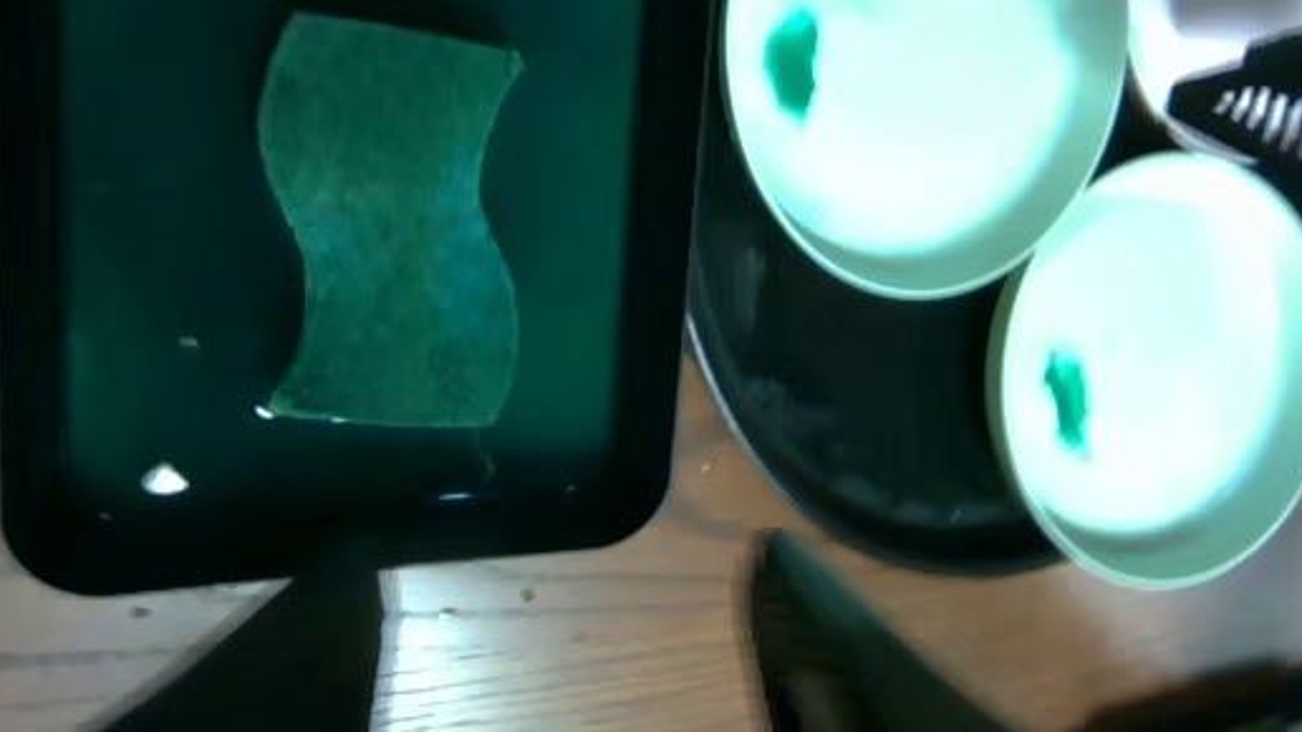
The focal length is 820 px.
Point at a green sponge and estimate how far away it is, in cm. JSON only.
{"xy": [384, 97], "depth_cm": 22.5}
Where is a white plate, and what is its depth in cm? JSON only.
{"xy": [1161, 437], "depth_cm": 37.3}
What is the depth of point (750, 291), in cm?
30.3
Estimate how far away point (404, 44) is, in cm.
22.4
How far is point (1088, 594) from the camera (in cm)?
39.6
